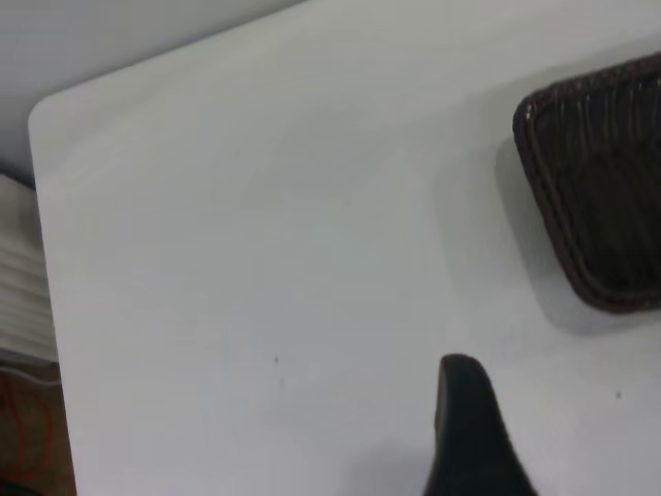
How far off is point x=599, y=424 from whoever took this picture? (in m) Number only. 0.523
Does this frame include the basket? yep
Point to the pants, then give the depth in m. can't see any pants
